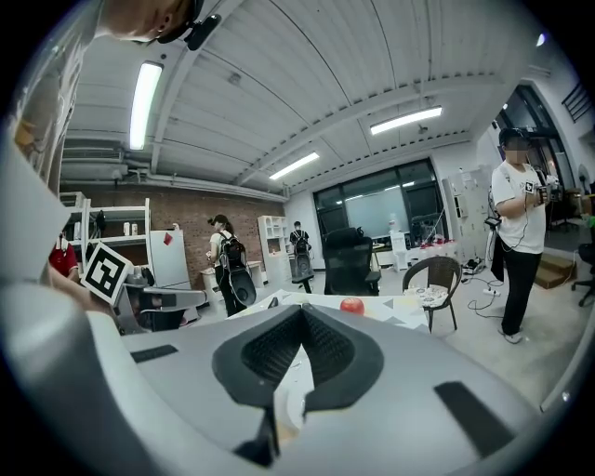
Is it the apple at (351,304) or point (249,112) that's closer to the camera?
The apple at (351,304)
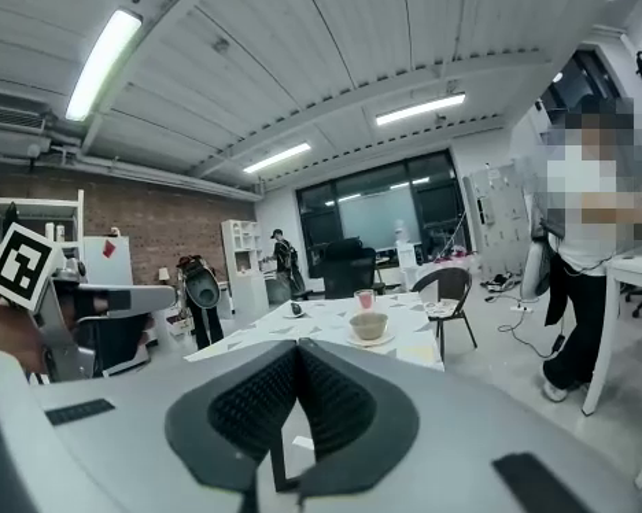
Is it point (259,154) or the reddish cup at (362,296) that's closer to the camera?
The reddish cup at (362,296)
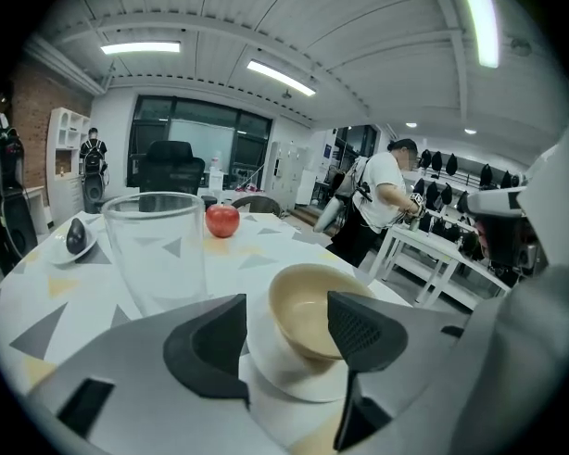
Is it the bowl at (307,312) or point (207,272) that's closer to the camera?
The bowl at (307,312)
